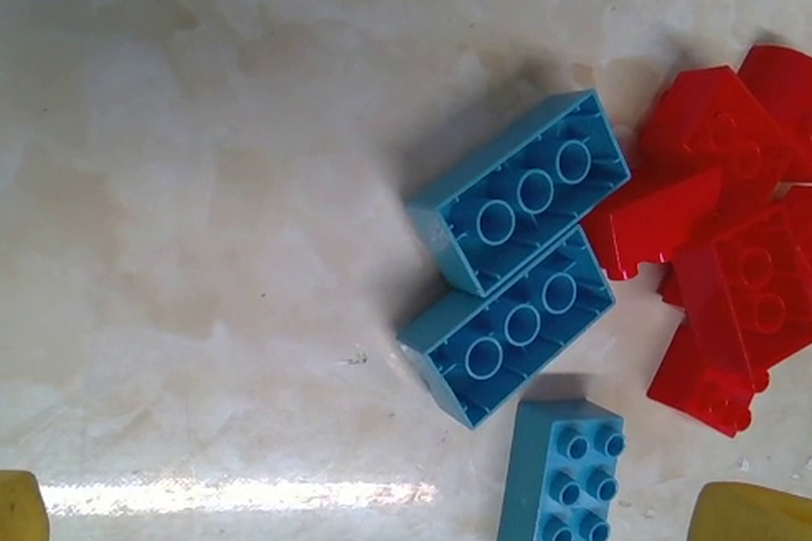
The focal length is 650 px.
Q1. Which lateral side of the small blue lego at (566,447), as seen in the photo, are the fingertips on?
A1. left

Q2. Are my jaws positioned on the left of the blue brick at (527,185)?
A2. yes

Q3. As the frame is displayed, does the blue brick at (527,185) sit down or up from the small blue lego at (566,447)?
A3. up

